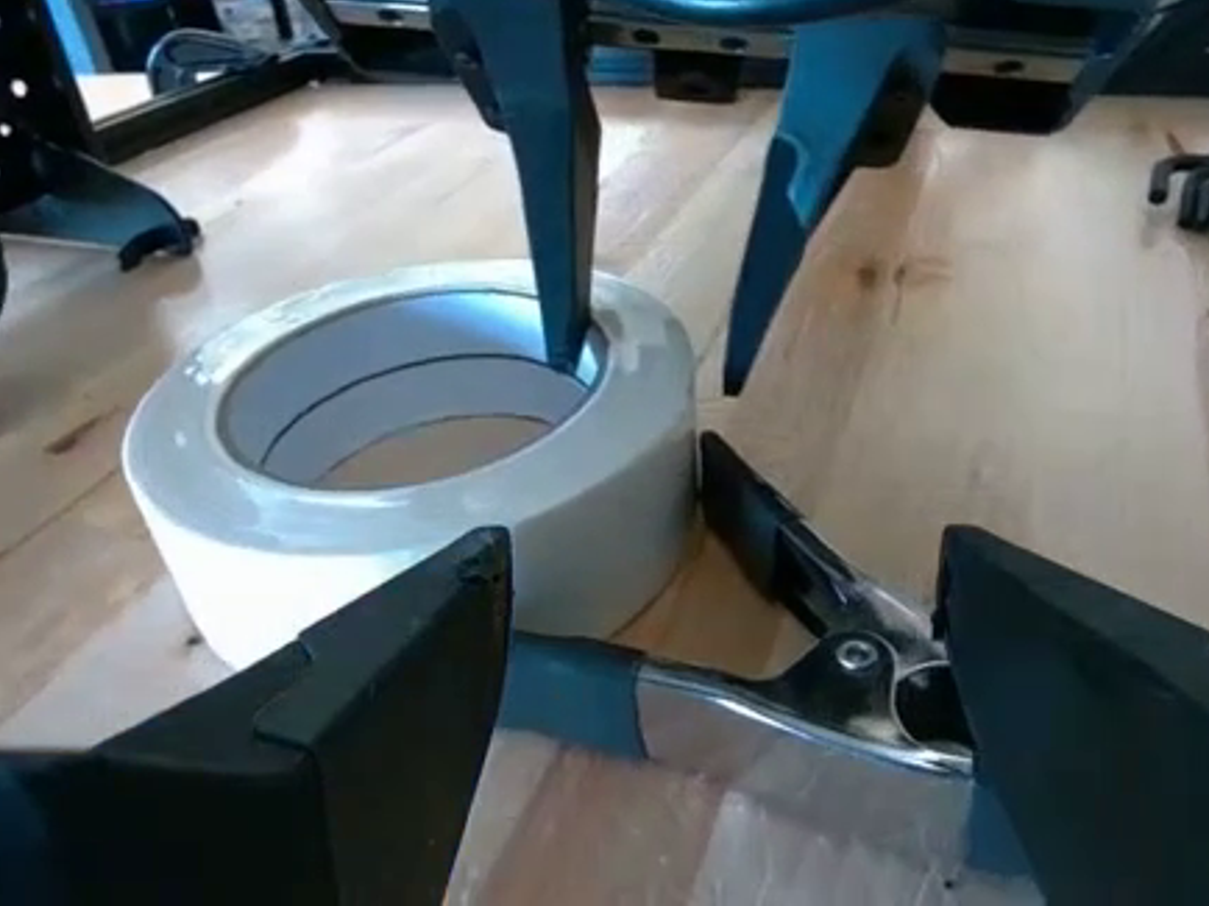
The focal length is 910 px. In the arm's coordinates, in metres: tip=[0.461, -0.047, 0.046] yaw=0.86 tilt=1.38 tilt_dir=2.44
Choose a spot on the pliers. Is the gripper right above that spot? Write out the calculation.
Pliers: at (828, 670)
Where the gripper would land: (744, 837)
Error right in the image ≈ 0.014 m
Error up in the image ≈ 0.013 m
Image right, in the arm's axes = (cos(yaw), sin(yaw)) = (cos(0.86), sin(0.86)) = (0.652, 0.758)
Image up, in the arm's axes = (-sin(yaw), cos(yaw)) = (-0.758, 0.652)
Move = error right × image right + error up × image up = 0.014 × (0.652, 0.758) + 0.013 × (-0.758, 0.652) = (-0.001, 0.019) m
Goal = tip + move = (0.461, -0.047) + (-0.001, 0.019) = (0.460, -0.028) m
Length of the move = √((-0.001)² + 0.019²) = 0.019 m
Lined up (within 0.02 m)? 0.019 < 0.02, so yes
